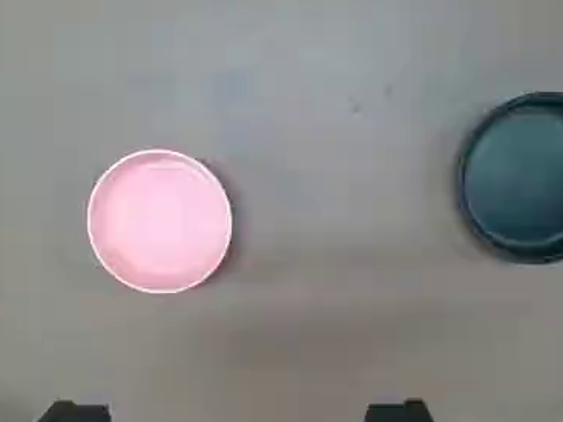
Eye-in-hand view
What depth would a depth sensor at the camera report for point [342, 106]? A rough figure will do. Tell me briefly.
About 59 cm from the camera.

I want to know how far the pan near [542, 177] is from the camera. A rough figure will do. Answer in a sentence.
Its depth is about 59 cm.

How far away from the viewer does point [542, 40] sit? A rough figure will do. Tell me briefly.
Somewhere near 58 cm.

